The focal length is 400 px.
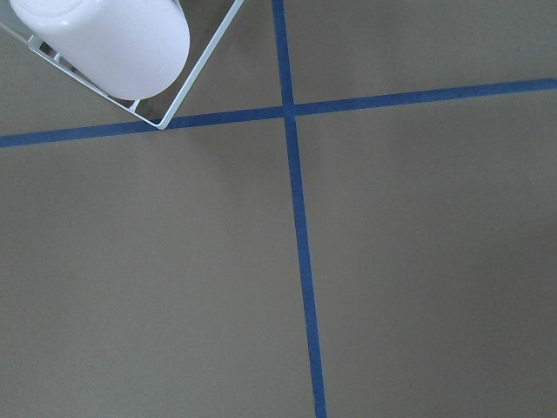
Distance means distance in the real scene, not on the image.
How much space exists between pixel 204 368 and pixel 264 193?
162 mm

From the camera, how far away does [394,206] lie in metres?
0.353

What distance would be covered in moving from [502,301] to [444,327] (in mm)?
56

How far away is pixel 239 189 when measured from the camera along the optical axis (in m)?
0.353

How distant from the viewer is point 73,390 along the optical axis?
355mm

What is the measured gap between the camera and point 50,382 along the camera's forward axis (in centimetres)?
35.5

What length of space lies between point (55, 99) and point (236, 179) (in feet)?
0.570

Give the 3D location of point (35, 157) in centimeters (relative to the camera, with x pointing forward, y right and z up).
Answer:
(35.4, -21.4, 4.8)

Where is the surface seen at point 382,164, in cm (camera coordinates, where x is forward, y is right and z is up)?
(35.2, 9.0, 4.1)

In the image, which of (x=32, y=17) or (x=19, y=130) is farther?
(x=19, y=130)

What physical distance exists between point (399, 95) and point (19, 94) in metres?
0.332

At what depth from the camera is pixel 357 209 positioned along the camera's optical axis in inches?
13.89

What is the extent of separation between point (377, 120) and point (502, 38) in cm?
13.0

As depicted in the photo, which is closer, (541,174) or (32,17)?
(32,17)

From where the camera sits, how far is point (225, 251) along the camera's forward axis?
0.354 meters

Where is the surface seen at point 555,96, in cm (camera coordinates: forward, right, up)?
(35.1, 24.1, 10.0)

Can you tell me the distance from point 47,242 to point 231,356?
0.189 meters

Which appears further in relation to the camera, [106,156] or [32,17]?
[106,156]

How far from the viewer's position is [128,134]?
1.160 feet

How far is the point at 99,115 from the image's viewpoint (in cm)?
35.4

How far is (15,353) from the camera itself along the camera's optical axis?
1.164 feet
